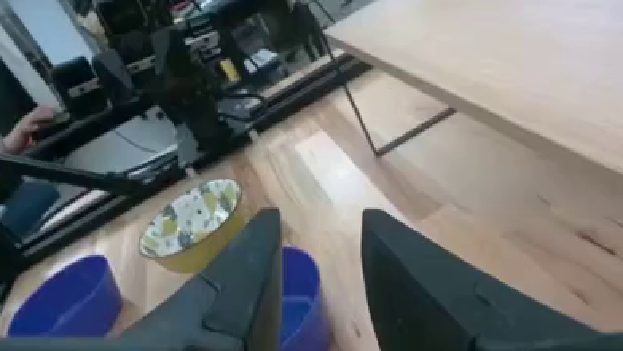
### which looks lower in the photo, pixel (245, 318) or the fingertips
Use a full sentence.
Pixel (245, 318) is lower in the photo.

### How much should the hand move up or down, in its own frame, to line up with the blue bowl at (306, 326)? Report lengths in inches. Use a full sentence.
The up/down offset of the blue bowl at (306, 326) from the tool axis, in the gripper's own frame, is 6.7 inches down.

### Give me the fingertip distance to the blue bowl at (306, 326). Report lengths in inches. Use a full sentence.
The blue bowl at (306, 326) is located 9.4 inches from the end effector's fingertips.

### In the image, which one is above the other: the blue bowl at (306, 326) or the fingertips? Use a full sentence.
The fingertips appear above the blue bowl at (306, 326) in the image.

